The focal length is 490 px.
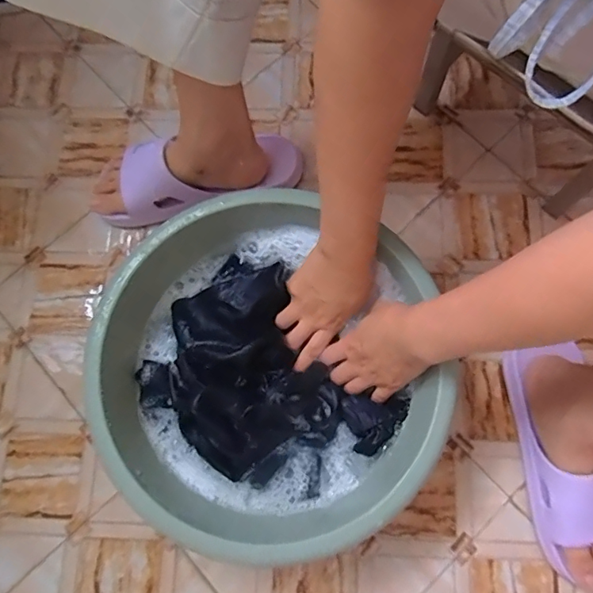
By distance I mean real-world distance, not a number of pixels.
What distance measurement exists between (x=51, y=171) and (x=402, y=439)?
1.828 feet

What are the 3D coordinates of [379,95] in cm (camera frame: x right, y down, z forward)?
(5.8, -14.0, 33.7)

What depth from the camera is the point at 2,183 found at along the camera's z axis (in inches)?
25.20

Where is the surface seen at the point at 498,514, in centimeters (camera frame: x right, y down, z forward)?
(21.9, 23.6, 52.6)

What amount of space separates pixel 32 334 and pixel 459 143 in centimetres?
59.6

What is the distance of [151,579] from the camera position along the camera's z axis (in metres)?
0.522

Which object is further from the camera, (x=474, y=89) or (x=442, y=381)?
(x=474, y=89)

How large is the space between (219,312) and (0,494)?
329 millimetres

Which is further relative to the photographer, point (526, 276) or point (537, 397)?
point (537, 397)

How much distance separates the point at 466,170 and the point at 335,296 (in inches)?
11.21

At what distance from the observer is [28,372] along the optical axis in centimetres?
58.5

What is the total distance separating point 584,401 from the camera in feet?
1.491

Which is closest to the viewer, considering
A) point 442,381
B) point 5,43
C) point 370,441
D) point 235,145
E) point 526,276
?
point 526,276

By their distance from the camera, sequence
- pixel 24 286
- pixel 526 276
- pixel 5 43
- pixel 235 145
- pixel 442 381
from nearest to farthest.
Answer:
pixel 526 276 → pixel 442 381 → pixel 235 145 → pixel 24 286 → pixel 5 43

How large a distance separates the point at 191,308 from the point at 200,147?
179mm

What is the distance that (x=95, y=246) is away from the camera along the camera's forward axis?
24.82 inches

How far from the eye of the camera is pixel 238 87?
51.1 centimetres

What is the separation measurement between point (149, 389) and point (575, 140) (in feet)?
2.022

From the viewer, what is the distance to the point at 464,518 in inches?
20.71

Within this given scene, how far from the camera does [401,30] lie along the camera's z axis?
308mm

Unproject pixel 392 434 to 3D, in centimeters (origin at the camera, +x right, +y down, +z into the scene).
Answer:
(9.7, 13.9, 48.9)

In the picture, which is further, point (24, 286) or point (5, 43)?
point (5, 43)

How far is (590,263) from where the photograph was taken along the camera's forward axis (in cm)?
28.4
